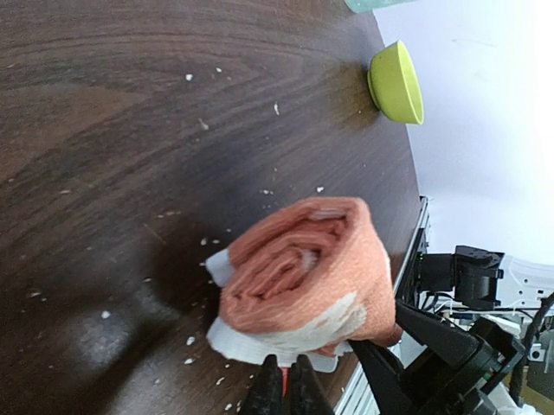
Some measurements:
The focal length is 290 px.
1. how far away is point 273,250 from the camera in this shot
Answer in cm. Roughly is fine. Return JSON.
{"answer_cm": 11}
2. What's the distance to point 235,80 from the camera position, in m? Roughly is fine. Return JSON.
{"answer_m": 0.15}
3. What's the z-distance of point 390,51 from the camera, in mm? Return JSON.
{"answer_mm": 289}
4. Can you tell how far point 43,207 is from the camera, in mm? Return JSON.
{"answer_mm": 73}
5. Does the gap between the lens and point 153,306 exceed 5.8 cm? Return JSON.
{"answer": true}
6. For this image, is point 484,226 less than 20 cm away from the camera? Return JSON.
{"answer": false}
